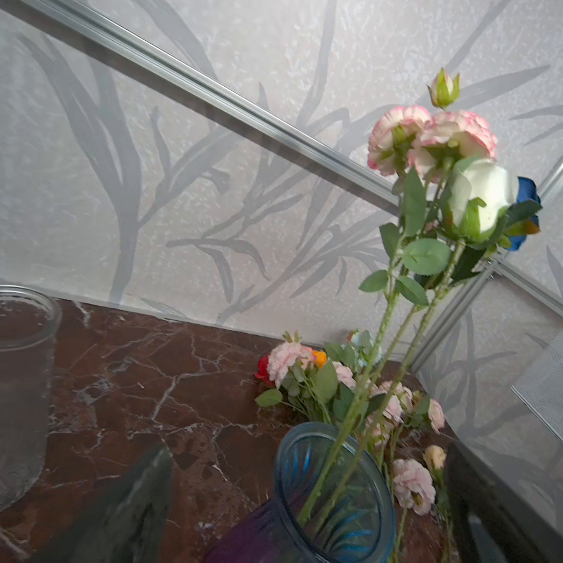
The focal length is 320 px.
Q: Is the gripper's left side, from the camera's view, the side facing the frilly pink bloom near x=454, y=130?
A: No
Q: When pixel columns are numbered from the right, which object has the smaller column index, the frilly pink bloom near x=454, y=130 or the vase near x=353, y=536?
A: The frilly pink bloom
